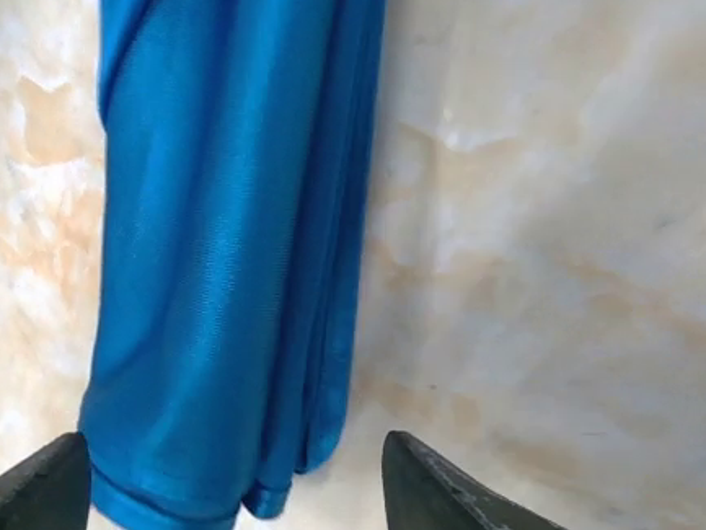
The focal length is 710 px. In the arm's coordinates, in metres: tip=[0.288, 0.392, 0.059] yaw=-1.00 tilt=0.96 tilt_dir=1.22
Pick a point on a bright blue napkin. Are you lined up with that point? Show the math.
Bright blue napkin: pixel (242, 33)
Where the gripper would land, going straight down: (305, 423)
Offset right in the picture ~ -0.007 m
Offset up in the picture ~ 0.085 m
Picture right, in the arm's axes = (cos(yaw), sin(yaw)) = (cos(-1.00), sin(-1.00)) = (0.540, -0.841)
Picture up, in the arm's axes = (-sin(yaw), cos(yaw)) = (0.841, 0.540)
Move = offset right * picture right + offset up * picture up = -0.007 * (0.540, -0.841) + 0.085 * (0.841, 0.540) = (0.068, 0.052) m
Target = tip + move = (0.288, 0.392) + (0.068, 0.052) = (0.356, 0.444) m
Distance to move = sqrt(0.068**2 + 0.052**2) = 0.086 m
Lined up (within 0.02 m)? 0.086 >= 0.02, so no
